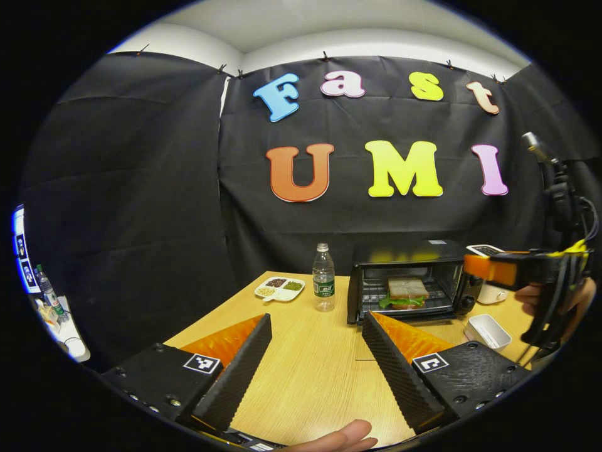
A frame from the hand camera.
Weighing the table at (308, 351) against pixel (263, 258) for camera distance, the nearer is the table at (308, 351).
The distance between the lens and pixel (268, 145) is 86.1cm.
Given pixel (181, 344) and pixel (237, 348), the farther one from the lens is pixel (181, 344).
